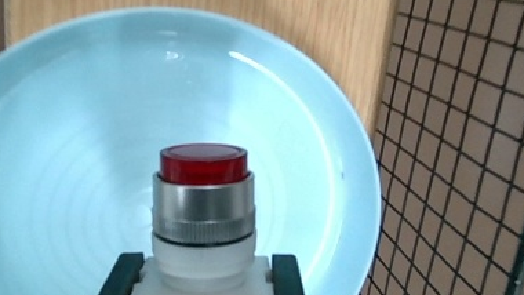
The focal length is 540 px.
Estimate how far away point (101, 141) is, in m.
0.210
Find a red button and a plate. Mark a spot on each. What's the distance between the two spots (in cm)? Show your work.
Red button: pixel (195, 164), depth ≈ 13.8 cm
Plate: pixel (29, 188), depth ≈ 21.0 cm
Offset in the image plane ≈ 7.3 cm
Depth offset = 21.0 - 13.8 = 7.2 cm
Distance = sqrt(offset in the image plane^2 + depth offset^2) = sqrt(7.3^2 + 7.2^2) = 10.3 cm
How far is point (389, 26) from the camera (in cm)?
22.3
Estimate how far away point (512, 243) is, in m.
0.181
